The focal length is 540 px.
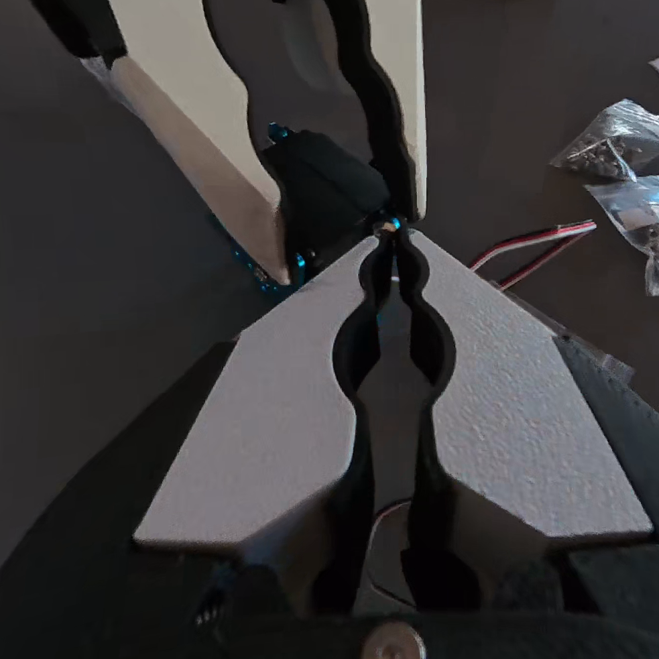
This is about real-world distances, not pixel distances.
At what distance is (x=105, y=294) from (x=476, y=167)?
162 mm

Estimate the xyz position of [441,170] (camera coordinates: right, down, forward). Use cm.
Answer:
(5.1, -7.2, 23.2)

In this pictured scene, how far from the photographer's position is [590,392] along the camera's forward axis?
0.265 ft

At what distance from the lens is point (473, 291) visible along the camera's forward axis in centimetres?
10.5

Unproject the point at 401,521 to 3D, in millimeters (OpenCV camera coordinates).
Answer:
(25, 61, 178)

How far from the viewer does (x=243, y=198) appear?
0.132 metres

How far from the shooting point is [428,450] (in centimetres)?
7.6

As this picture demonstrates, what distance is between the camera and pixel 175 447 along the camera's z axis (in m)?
0.081

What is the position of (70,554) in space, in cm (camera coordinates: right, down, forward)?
(-2.9, 2.6, 7.0)

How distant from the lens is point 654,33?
0.843ft

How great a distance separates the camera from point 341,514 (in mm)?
74

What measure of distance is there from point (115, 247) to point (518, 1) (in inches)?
9.60

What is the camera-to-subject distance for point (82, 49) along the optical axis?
132 mm

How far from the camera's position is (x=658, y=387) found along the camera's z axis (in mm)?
186

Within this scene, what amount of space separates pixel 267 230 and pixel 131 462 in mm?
72
